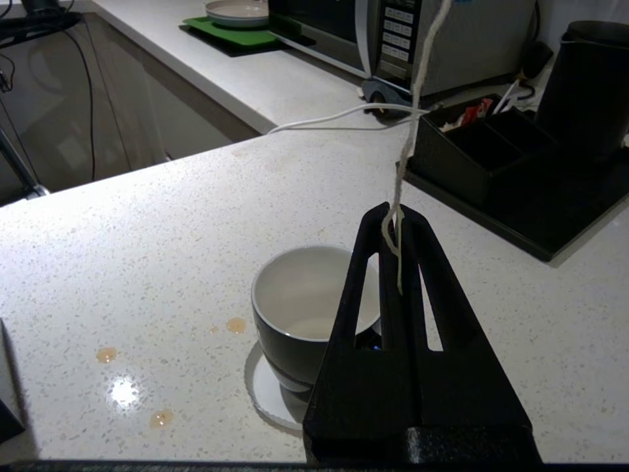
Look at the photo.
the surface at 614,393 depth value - 33 centimeters.
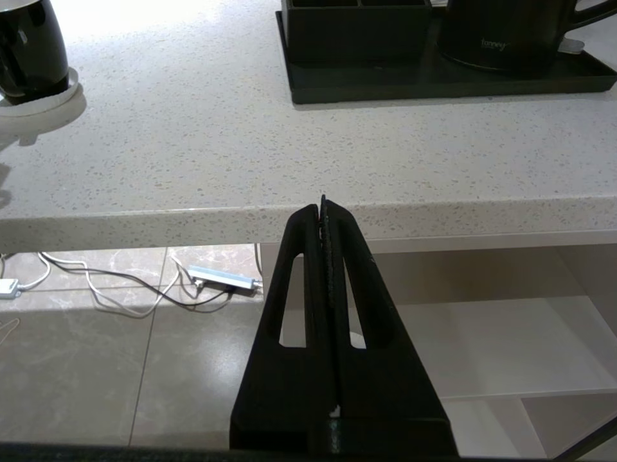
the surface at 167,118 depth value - 39 centimeters.
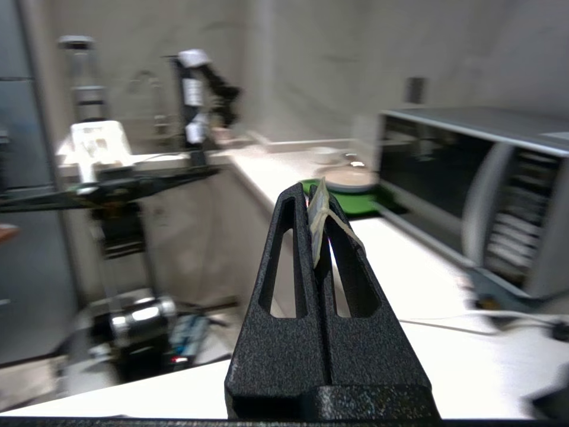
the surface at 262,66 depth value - 161 centimeters.
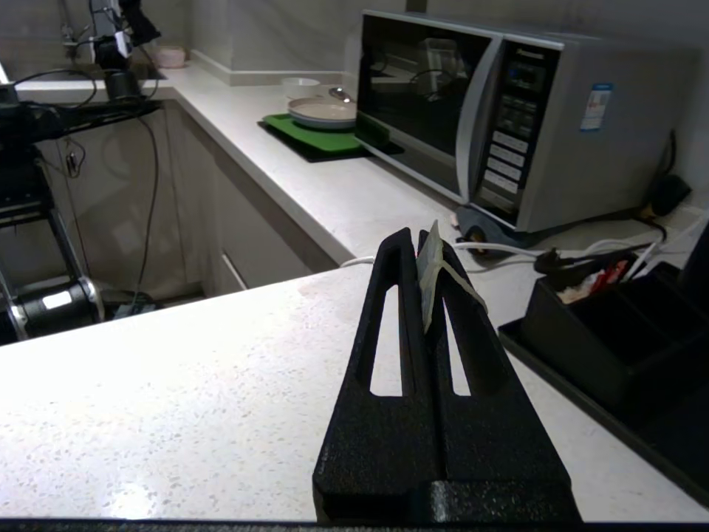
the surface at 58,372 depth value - 45 centimeters.
